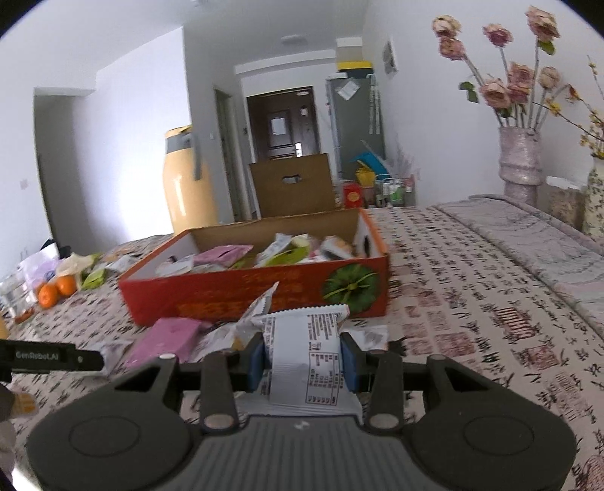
I'd like the distance from the camera to the spot at (473,138). Measure in feet. Answer in JSON. -> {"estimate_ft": 3}
I'd like the distance from the camera to the spot at (226,194). Measure in feet. Answer in JSON. -> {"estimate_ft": 12}
I'd like the distance from the camera to the spot at (125,87). Measure in feet. Answer in JSON. -> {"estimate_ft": 7}
I'd like the distance from the camera to the spot at (461,220). Measure in feet. Answer in JSON. -> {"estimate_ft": 2}
I'd like the distance from the camera to the spot at (235,158). Measure in feet. Answer in JSON. -> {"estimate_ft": 12}
I'd like the distance from the camera to the spot at (283,52). Measure in feet. Answer in JSON. -> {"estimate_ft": 11}
